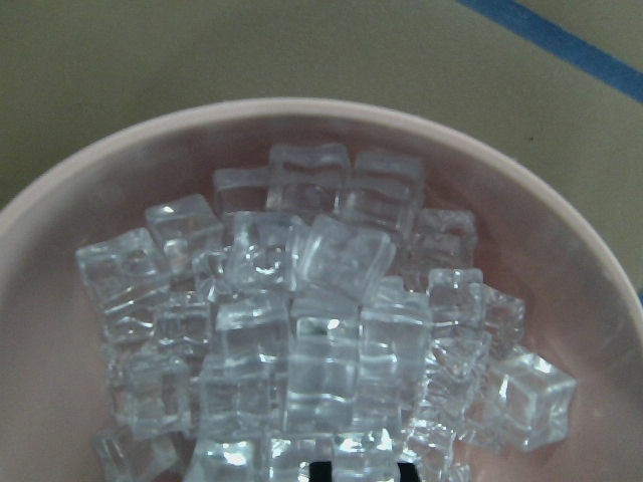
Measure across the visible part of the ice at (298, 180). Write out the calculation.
Real size ≈ 2.3 cm
Endpoints: (271, 179), (343, 183)
Size in the image = √((343 − 271)² + (183 − 179)²) = 72 px
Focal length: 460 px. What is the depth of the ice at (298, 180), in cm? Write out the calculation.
Depth = focal length × real size ÷ size in the image = 460 × 2.3 ÷ 72 = 14.7 cm
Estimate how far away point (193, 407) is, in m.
0.172
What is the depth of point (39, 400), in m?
0.159
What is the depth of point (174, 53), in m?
0.191
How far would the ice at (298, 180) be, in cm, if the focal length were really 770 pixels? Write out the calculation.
Depth = focal length × real size ÷ size in the image = 770 × 2.3 ÷ 72 = 24.6 cm
